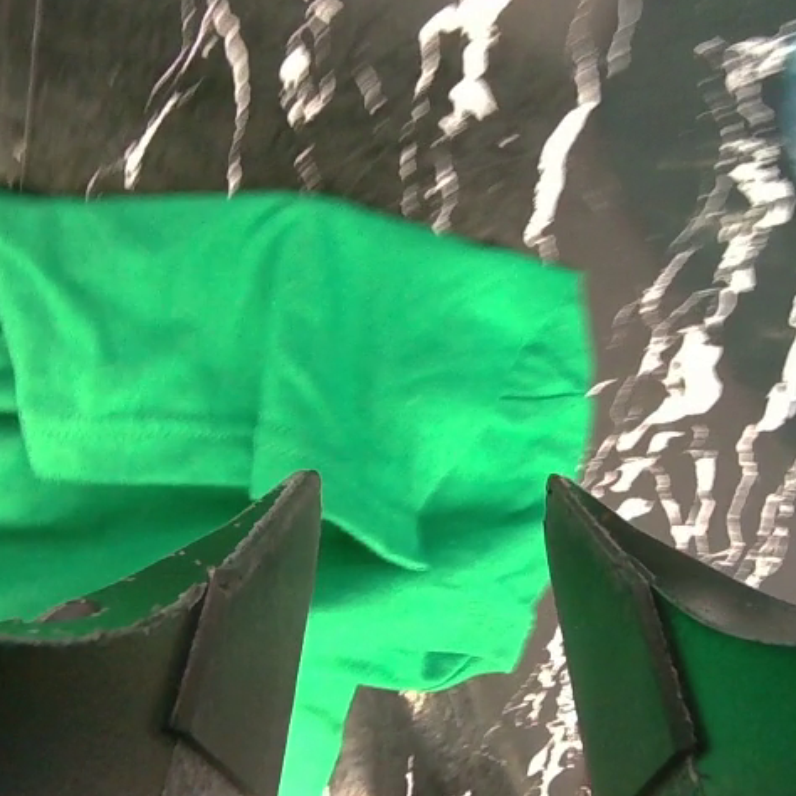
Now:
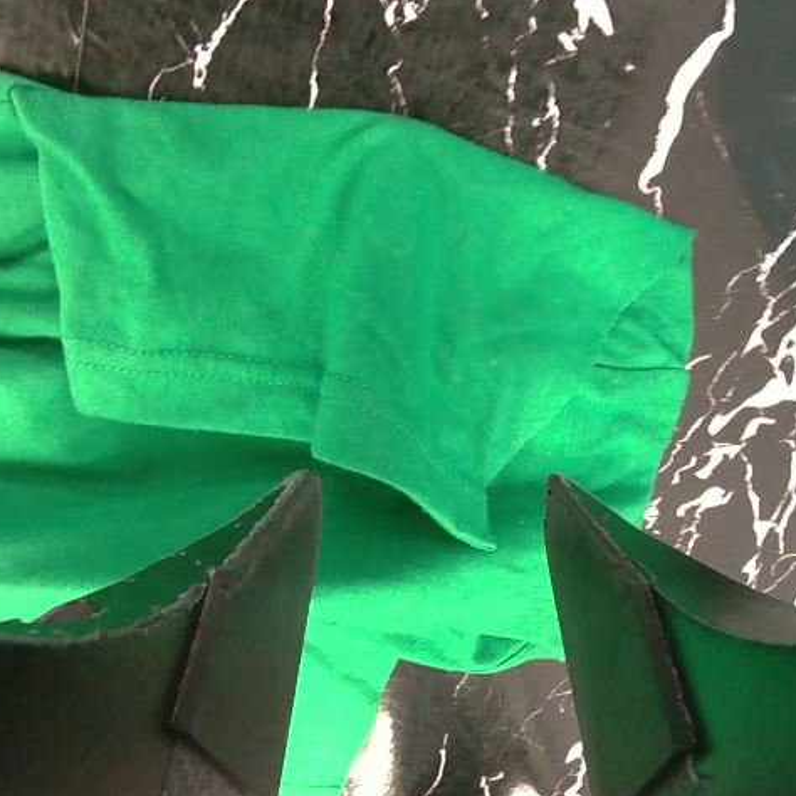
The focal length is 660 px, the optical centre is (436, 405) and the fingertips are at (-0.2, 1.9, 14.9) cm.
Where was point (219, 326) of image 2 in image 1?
[161, 390]
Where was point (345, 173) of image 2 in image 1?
[265, 248]
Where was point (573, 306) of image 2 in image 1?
[478, 347]
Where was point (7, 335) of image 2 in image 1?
out of view
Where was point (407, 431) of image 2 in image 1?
[336, 468]
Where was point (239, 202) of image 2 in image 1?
[171, 280]
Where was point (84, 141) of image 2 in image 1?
[30, 239]
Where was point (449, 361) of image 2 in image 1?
[370, 404]
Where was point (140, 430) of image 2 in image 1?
[94, 489]
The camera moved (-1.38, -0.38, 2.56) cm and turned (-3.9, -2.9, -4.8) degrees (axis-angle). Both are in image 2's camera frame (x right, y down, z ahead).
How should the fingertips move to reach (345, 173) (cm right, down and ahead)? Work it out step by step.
Match in image 1: (265, 248)
Lens distortion: small
Corrected for the turn = (265, 248) rotated by (3.9, 2.9, 4.8) degrees = (313, 189)
Shift in x = 313 - 345 = -32 px
Pixels from centre = 313 - 436 = -123 px
Depth = (focal length · move right - pixels from centre · move ahead) / shift = (660 · (-1.38) - (-123) · 2.56) / (-32) = (-910.8 - (-314.88)) / (-32) = -595.92 / (-32) = 18.6 cm
Right of the camera = (x - centre x) · depth / focal length = (345 - 436) · 18.6 / 660 = -2.6 cm
Down from the camera = (y - centre y) · depth / focal length = (173 - 405) · 18.6 / 660 = -6.5 cm
From the fingertips = (right, down, depth) - fingertips = (-2.6, -6.5, 18.6) - (-0.2, 1.9, 14.9) = (-2.4, -8.4, 3.7) cm
Between the fingers? no
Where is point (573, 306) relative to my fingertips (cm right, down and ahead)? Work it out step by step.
Match in image 1: (478, 347)
Lens distortion: small
Corrected for the turn = (478, 347) rotated by (3.9, 2.9, 4.8) degrees = (519, 306)
Shift in x = 519 - 573 = -54 px
Pixels from centre = 519 - 436 = 83 px
Depth = (focal length · move right - pixels from centre · move ahead) / shift = (660 · (-1.38) - 83 · 2.56) / (-54) = (-910.8 - 212.48) / (-54) = -1123.28 / (-54) = 20.8 cm
Right of the camera = (x - centre x) · depth / focal length = (573 - 436) · 20.8 / 660 = 4.3 cm
Down from the camera = (y - centre y) · depth / focal length = (306 - 405) · 20.8 / 660 = -3.1 cm
From the fingertips = (right, down, depth) - fingertips = (4.3, -3.1, 20.8) - (-0.2, 1.9, 14.9) = (4.5, -5.0, 5.9) cm
Between the fingers? no
